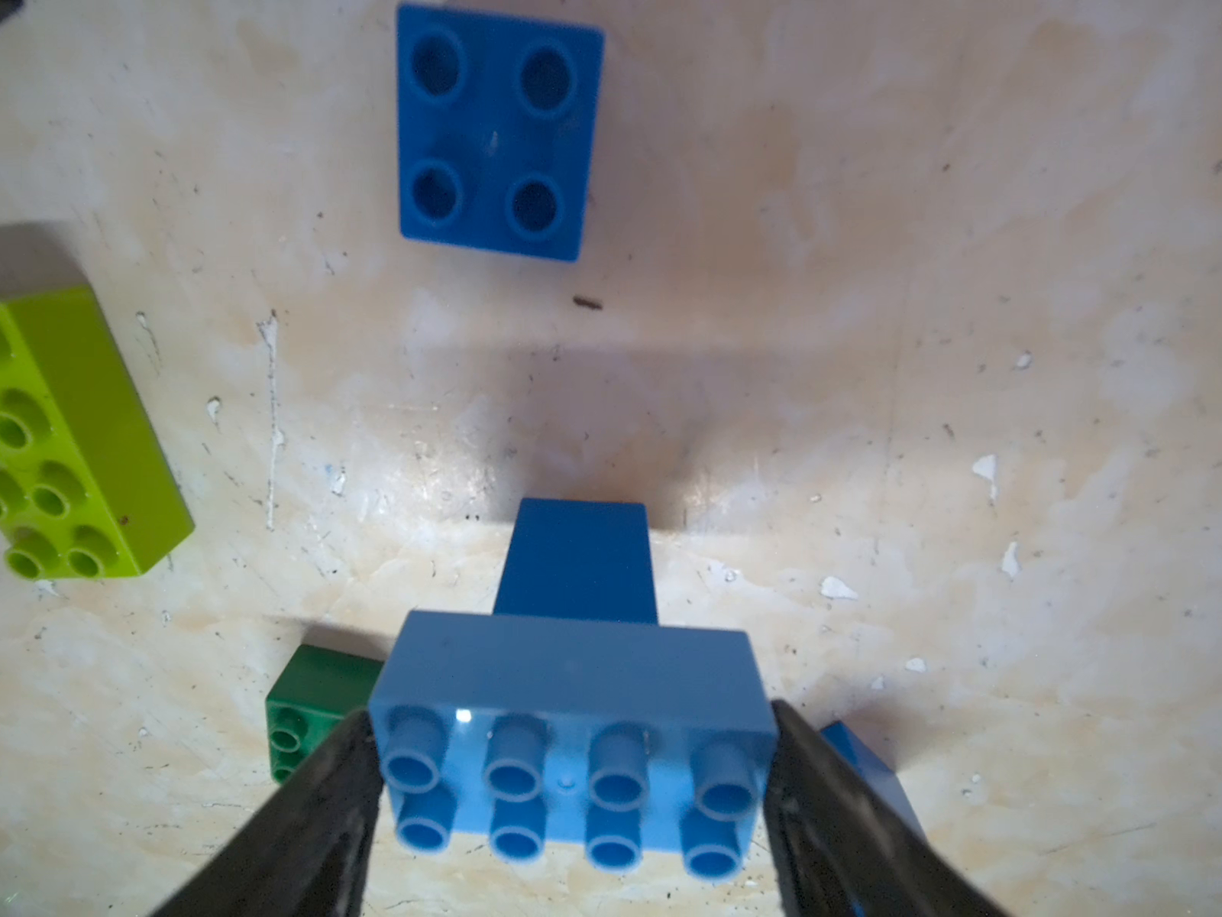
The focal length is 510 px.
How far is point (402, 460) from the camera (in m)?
0.13
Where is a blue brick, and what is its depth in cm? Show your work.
Location: (499, 78)
Edges: (398, 121), (592, 144)
Span in pixels = sqrt((592 - 398)^2 + (144 - 121)^2) = 195 px
True span ≈ 3.1 cm
Depth = focal length * true span / span in pixels = 510 * 3.1 / 195 = 8.1 cm
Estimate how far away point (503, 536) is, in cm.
13.7
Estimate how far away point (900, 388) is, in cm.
11.3
